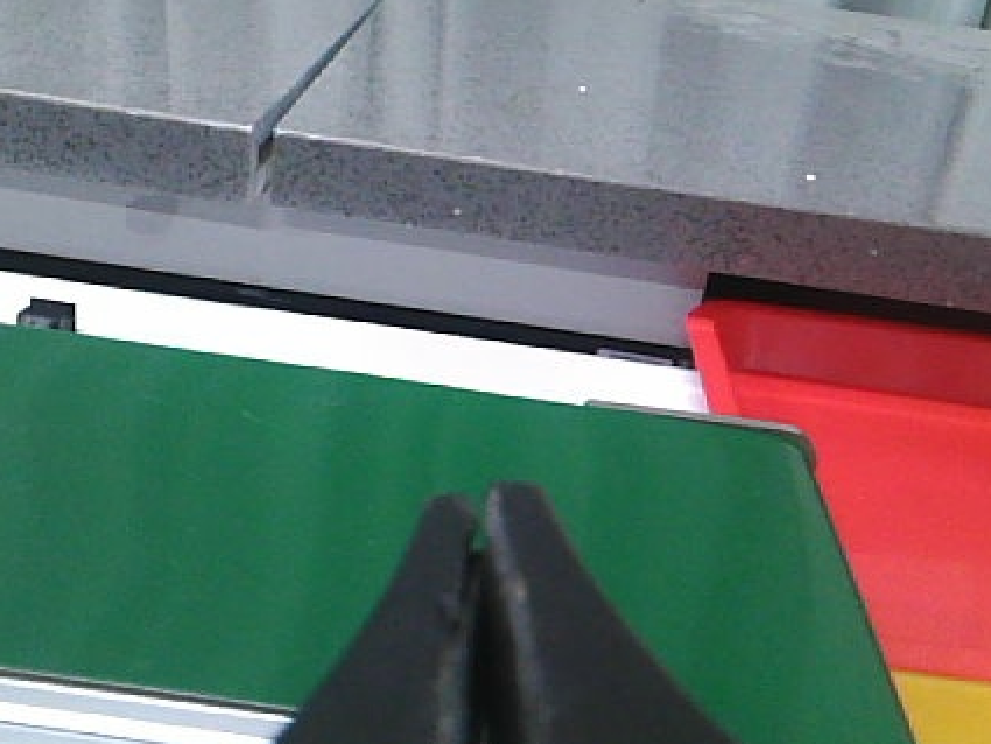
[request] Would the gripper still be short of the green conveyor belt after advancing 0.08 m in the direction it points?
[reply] yes
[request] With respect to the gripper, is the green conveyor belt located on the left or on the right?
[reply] left
